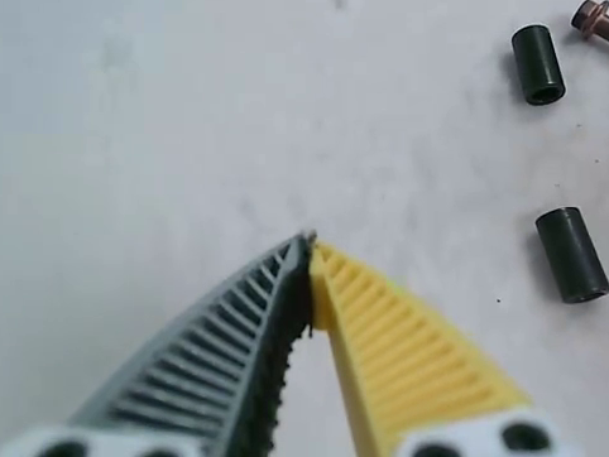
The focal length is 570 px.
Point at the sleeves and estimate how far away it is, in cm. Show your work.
Location: (538, 65)
Endpoints: (526, 27), (547, 104)
Size in the image = √((547 − 526)² + (104 − 27)²) = 80 px
True size ≈ 3.8 cm
Depth = focal length × true size ÷ size in the image = 570 × 3.8 ÷ 80 = 27.1 cm
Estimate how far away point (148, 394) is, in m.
0.082
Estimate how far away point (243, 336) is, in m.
0.096
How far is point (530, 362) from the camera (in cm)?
21.6
